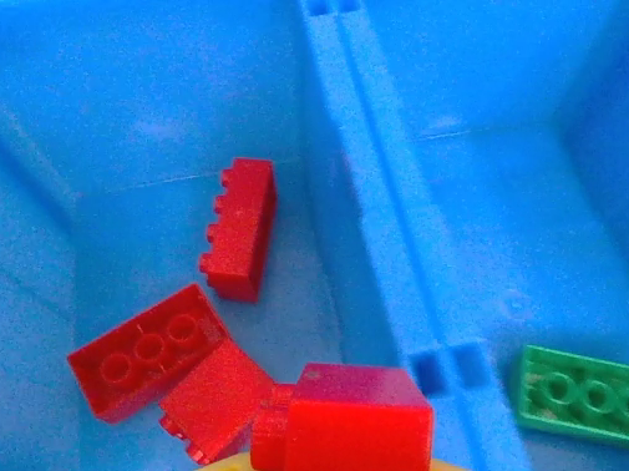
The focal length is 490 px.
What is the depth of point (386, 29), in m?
0.214
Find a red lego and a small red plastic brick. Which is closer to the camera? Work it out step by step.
Red lego: pixel (233, 267), depth: about 21.9 cm
Small red plastic brick: pixel (211, 408), depth: about 19.3 cm
Compare the depths: 19.3 < 21.9
Answer: small red plastic brick
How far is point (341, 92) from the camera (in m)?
0.154
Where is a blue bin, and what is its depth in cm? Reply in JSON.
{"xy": [496, 180], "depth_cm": 27.2}
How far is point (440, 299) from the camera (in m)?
0.126
